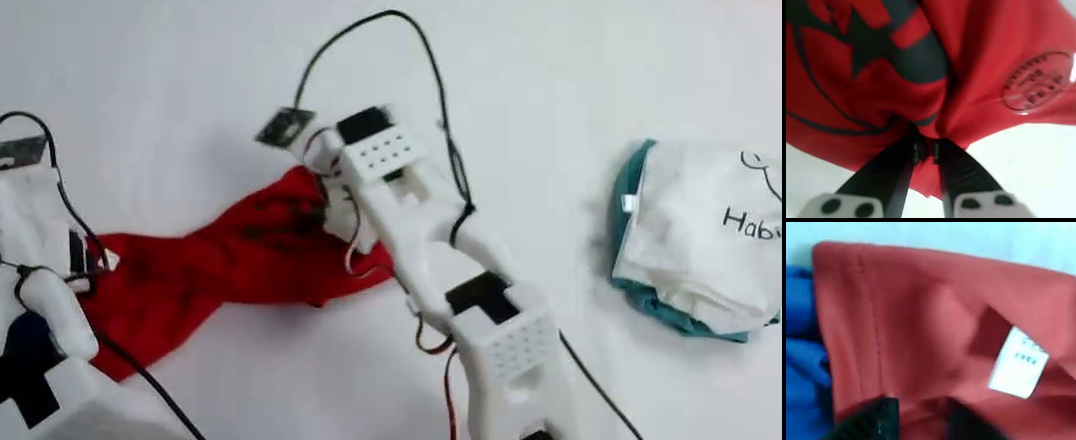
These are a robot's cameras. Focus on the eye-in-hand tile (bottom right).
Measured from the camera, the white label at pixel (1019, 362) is 4.8 in away.
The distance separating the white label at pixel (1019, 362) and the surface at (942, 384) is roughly 1.0 in.
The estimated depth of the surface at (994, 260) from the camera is 4.5 in.
